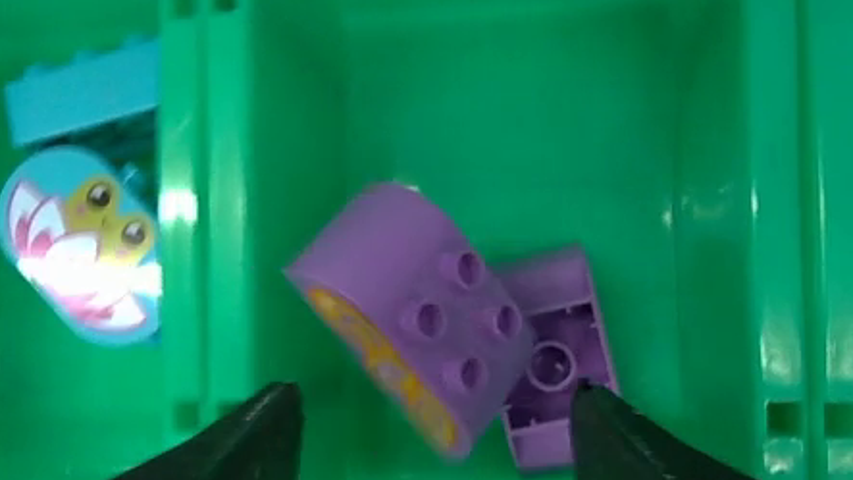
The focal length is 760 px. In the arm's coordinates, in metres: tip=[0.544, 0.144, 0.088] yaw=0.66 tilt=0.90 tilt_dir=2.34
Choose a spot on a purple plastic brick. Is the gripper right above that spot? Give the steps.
Purple plastic brick: pixel (389, 272)
Going straight down, the gripper lands at: (444, 392)
Gap right in the image ≈ -0.011 m
Gap up in the image ≈ 0.026 m
Image right, in the arm's axes = (cos(yaw), sin(yaw)) = (cos(0.66), sin(0.66)) = (0.790, 0.613)
Image up, in the arm's axes = (-sin(yaw), cos(yaw)) = (-0.613, 0.790)
Move = gap right × image right + gap up × image up = -0.011 × (0.790, 0.613) + 0.026 × (-0.613, 0.790) = (-0.025, 0.014) m
New position = tip + move = (0.544, 0.144) + (-0.025, 0.014) = (0.519, 0.158) m
Distance to move = √((-0.025)² + 0.014²) = 0.029 m
Lined up (within 0.02 m)? 0.029 ≥ 0.02, so no
